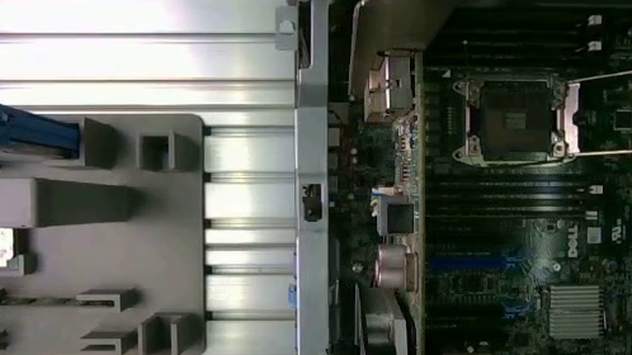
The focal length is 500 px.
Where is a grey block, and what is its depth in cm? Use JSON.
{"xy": [27, 200], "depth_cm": 28.2}
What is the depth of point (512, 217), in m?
0.413
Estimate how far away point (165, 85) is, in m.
0.427
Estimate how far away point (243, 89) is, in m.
0.427
